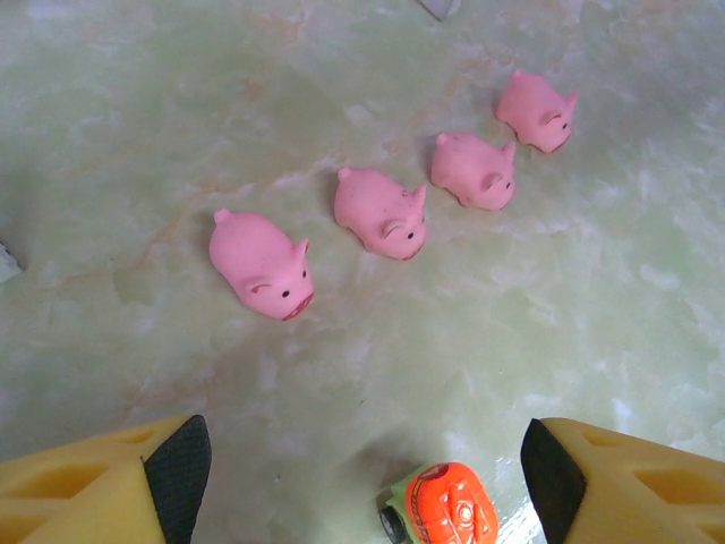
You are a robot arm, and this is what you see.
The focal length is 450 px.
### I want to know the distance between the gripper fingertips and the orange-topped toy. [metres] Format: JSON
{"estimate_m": 0.070}

